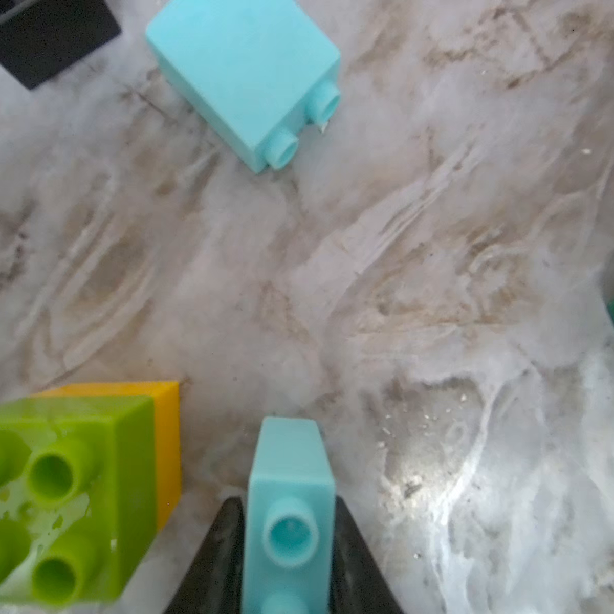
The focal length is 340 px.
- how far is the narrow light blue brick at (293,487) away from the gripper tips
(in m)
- around 0.040 m
